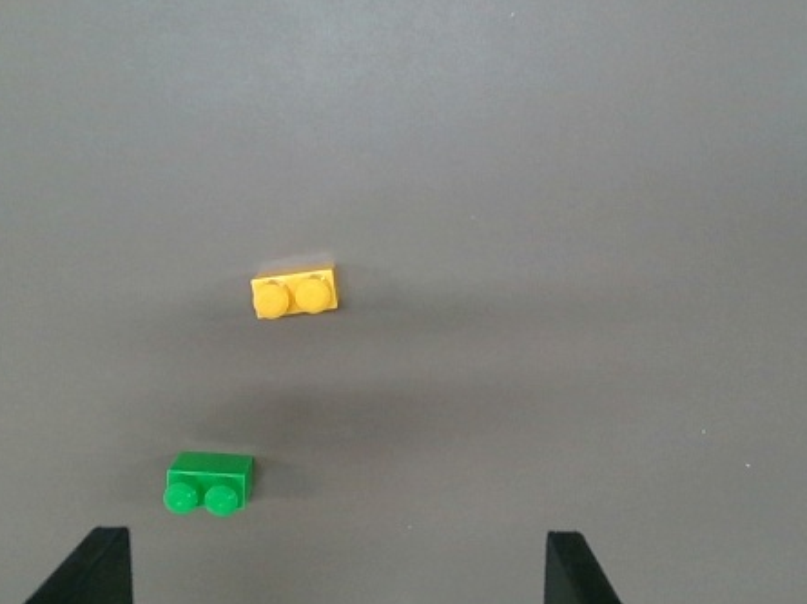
### Relative to the green brick seen at (213, 481), is steering to the left a move away from or toward it?
toward

### If the green brick seen at (213, 481) were slid straight up to the top edge of the photo, would it still be in the left half?
yes

### Using screen coordinates where y increases downward, is the dy needed to move a cursor from the green brick seen at (213, 481) to the yellow block seen at (305, 291) positive or negative?
negative

